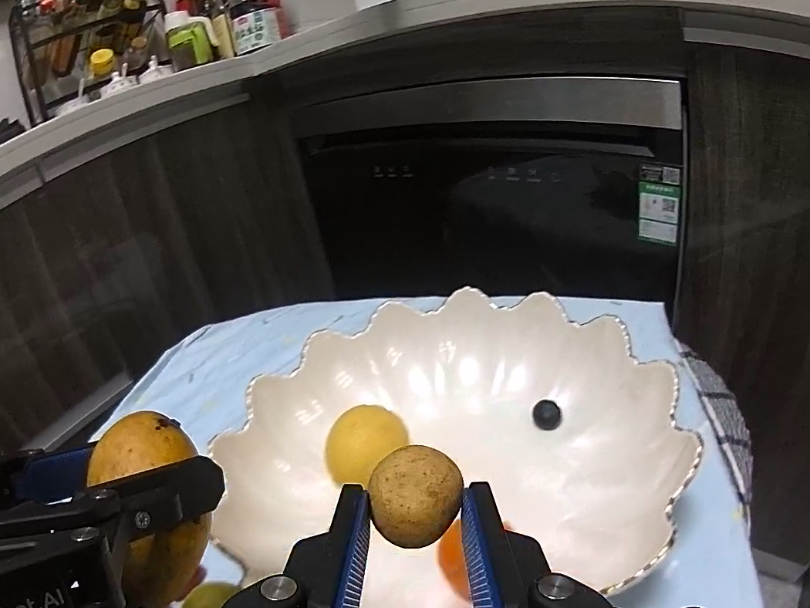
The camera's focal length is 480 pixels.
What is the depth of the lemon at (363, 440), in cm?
29.5
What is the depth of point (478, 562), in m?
0.09
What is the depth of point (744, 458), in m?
0.27
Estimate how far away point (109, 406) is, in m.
0.61
